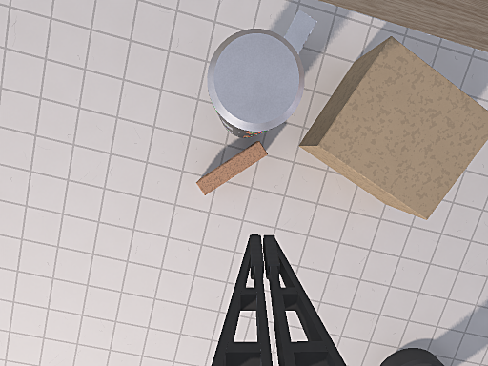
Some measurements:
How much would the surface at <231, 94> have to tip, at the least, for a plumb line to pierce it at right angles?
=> 0°.
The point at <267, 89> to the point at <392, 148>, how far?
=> 14 cm.
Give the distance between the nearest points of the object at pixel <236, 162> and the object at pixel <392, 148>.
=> 4 cm.
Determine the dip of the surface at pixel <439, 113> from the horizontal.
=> 0°.
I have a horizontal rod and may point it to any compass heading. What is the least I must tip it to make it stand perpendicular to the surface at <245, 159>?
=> 90°.
